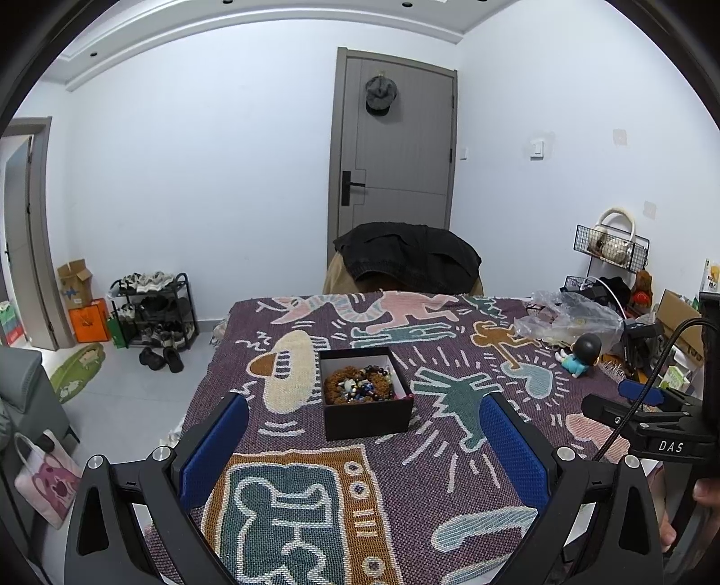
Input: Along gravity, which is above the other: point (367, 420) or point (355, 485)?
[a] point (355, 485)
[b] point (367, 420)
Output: [b]
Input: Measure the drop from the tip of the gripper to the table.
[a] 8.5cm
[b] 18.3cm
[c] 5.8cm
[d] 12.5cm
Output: [b]
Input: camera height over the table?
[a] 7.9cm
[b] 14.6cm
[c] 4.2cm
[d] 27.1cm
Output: [d]
